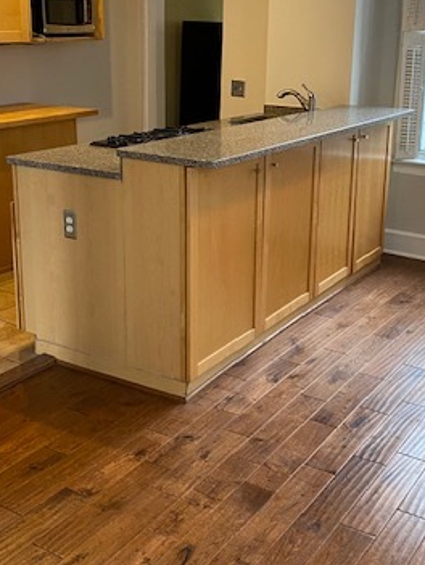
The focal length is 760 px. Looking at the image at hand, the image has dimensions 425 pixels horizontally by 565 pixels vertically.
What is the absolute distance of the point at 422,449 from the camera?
2869 millimetres

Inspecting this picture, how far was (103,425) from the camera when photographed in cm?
302

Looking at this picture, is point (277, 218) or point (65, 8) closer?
point (277, 218)

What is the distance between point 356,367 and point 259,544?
4.35 ft

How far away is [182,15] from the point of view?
6.43 m

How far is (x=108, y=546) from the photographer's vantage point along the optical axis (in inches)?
92.3

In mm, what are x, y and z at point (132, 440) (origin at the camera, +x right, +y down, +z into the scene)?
(-297, 586, 2910)

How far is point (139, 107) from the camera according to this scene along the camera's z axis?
5.83 metres

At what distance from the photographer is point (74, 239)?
328 centimetres

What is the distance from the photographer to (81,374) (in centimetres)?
345

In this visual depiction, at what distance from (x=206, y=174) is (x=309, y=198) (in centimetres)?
99

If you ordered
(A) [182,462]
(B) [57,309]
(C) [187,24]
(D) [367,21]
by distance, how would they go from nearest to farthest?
(A) [182,462], (B) [57,309], (D) [367,21], (C) [187,24]

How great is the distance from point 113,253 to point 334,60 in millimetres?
2306

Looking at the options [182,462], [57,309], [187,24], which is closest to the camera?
[182,462]

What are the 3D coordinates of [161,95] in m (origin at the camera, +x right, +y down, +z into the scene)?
(-0.40, -1.47, 5.87)

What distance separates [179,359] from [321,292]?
1.30 metres

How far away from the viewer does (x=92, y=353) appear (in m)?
3.42

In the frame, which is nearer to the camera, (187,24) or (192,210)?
(192,210)

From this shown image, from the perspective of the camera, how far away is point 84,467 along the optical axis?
2.73 meters

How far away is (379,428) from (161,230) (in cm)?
115

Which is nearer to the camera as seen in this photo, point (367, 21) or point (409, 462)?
point (409, 462)

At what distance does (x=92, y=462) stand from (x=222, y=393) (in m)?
0.71

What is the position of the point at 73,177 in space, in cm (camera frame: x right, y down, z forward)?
(-59, -45, 320)
